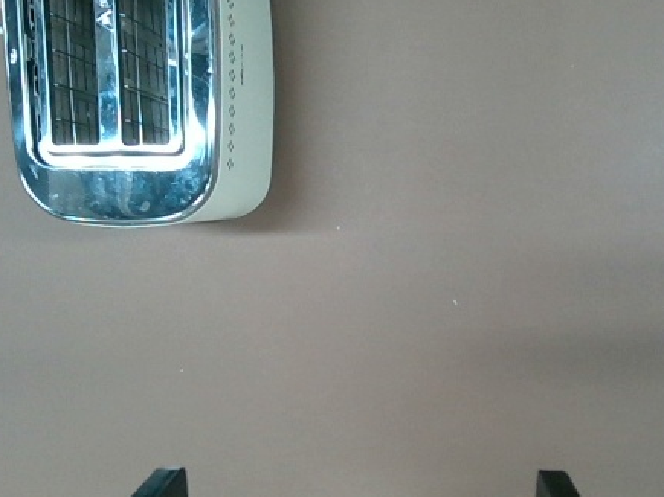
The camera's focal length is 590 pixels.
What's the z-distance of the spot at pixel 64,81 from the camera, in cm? 46.8
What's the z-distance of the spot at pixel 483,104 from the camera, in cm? 57.0
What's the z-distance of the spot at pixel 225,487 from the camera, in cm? 64.7
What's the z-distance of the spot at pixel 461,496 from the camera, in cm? 60.6
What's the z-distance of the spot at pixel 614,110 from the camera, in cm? 55.1
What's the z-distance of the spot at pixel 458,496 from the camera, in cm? 60.7
